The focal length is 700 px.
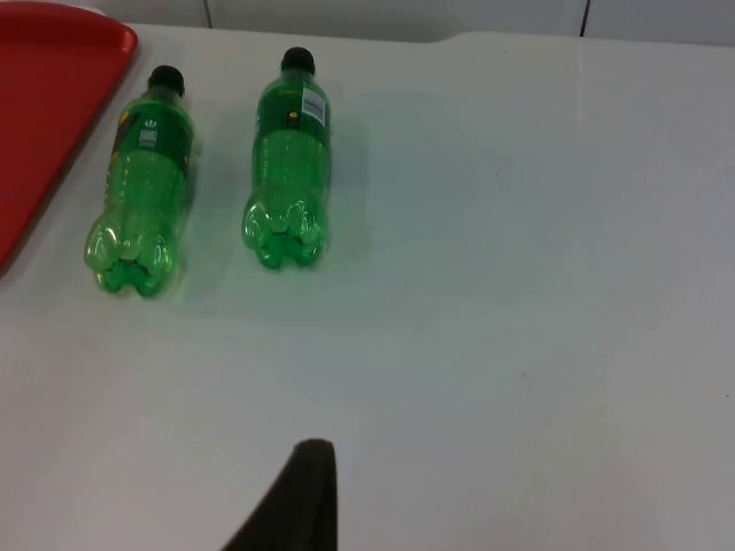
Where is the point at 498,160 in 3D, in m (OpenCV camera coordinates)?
(0.113, -0.115, 0.596)

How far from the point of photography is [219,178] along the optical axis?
0.590 m

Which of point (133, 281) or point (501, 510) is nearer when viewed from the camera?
point (501, 510)

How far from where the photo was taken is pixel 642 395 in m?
0.442

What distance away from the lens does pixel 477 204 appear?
56.0 cm

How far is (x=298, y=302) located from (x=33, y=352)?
7.12 inches

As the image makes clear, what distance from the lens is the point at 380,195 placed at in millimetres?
571

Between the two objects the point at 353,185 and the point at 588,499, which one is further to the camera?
the point at 353,185

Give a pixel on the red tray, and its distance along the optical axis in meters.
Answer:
(46, 103), 0.661 meters

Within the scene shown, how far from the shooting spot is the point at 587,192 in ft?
1.859

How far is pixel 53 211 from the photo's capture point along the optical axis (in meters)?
0.569

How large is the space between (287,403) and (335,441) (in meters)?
0.042

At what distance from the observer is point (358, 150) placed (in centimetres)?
61.0

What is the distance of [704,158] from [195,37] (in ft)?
1.666

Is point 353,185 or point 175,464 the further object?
point 353,185

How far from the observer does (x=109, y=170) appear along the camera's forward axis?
1.743 feet

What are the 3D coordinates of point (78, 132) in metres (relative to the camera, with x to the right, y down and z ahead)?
(-0.252, -0.143, 0.618)

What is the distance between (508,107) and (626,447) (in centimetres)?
34.7
